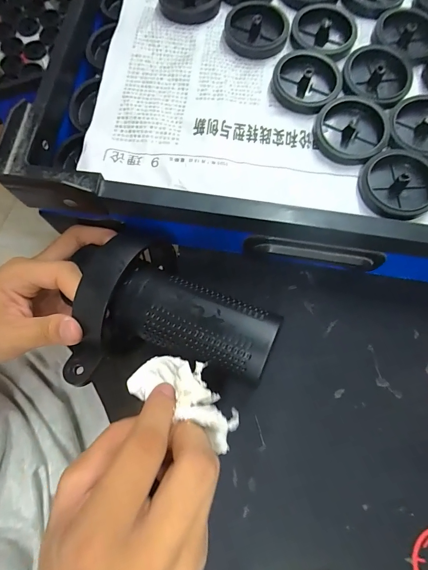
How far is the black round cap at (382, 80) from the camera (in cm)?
26.5
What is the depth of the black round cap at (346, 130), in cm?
25.2
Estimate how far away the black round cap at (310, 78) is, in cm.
26.4
